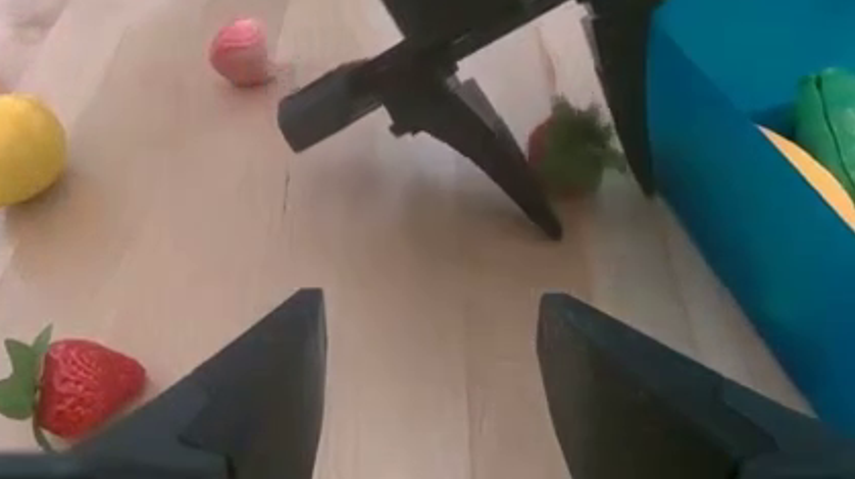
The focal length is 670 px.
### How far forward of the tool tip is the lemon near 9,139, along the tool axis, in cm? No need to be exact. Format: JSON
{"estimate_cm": 18}

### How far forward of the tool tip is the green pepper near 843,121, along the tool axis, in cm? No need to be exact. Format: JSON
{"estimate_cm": 16}

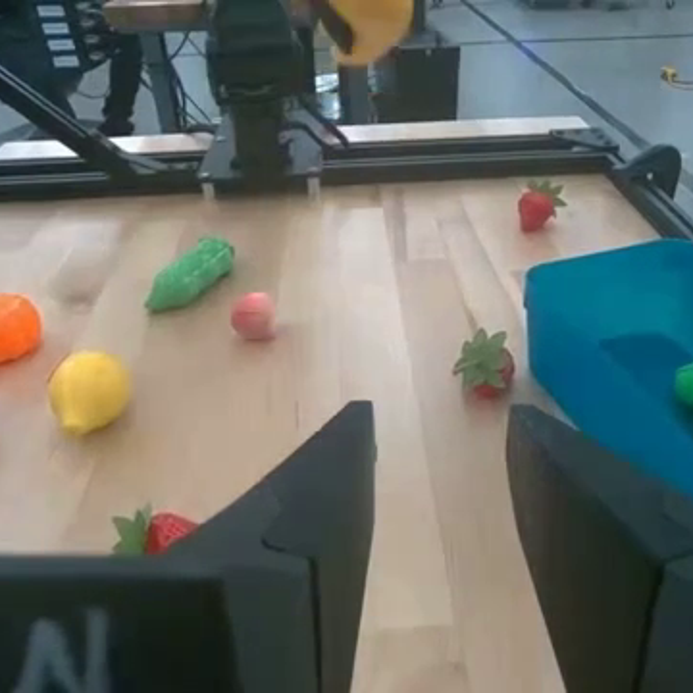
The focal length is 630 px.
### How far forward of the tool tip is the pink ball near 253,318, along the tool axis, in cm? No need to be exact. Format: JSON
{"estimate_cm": 31}

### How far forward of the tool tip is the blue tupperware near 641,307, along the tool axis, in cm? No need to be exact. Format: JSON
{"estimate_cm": 32}

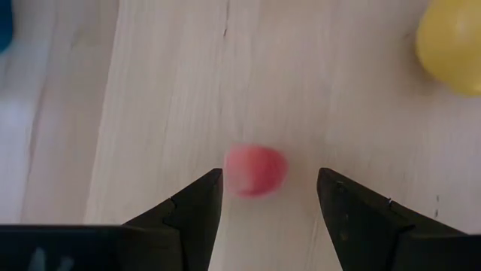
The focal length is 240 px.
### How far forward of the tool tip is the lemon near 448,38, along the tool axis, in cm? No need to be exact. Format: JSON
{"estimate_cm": 2}

